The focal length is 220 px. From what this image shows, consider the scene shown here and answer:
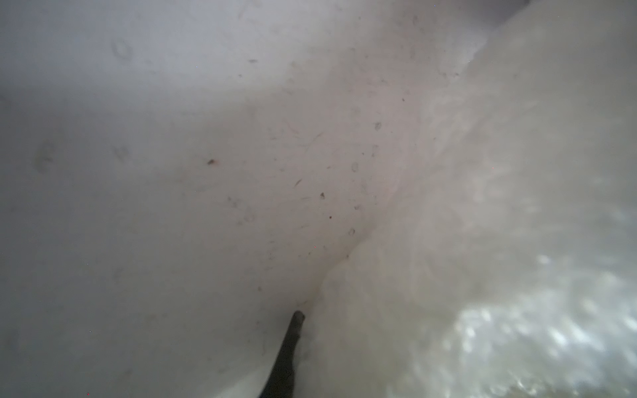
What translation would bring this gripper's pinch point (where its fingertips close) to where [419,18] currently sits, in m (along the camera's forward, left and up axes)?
(0.007, -0.047, 0.126)

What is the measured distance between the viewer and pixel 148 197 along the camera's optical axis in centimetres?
6.4

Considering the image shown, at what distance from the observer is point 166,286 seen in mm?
70

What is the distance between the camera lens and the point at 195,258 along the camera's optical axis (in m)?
0.07

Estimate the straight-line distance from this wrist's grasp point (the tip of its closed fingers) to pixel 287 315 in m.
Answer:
0.01

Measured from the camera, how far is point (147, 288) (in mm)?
68

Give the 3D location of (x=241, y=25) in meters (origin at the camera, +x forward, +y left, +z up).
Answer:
(0.067, 0.023, 0.048)

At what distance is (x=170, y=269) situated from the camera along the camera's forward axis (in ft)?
0.23

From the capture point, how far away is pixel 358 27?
87 millimetres

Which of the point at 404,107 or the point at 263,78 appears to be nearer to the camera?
the point at 263,78

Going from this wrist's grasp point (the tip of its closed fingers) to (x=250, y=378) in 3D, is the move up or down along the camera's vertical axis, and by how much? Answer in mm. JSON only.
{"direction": "down", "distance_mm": 21}

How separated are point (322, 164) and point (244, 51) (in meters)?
0.04

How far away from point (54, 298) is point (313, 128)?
87 mm

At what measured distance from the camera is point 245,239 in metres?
0.08

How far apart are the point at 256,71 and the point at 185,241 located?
0.182 ft

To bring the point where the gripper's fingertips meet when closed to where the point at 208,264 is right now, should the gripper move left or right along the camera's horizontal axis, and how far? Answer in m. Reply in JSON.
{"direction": "left", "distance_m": 0.037}

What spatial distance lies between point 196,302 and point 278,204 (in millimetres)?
42

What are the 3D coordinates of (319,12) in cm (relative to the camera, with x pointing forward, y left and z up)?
(7.8, -0.1, 6.0)

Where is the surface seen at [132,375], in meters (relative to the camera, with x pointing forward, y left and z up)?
(0.071, 0.059, -0.054)

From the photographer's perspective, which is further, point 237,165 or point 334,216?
point 334,216

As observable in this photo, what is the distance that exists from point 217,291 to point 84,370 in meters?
0.04

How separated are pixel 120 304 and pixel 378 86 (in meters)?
0.12

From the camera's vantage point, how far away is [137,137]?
0.199 ft

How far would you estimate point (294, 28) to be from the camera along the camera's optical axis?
75mm

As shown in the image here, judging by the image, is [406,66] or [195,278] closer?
[195,278]
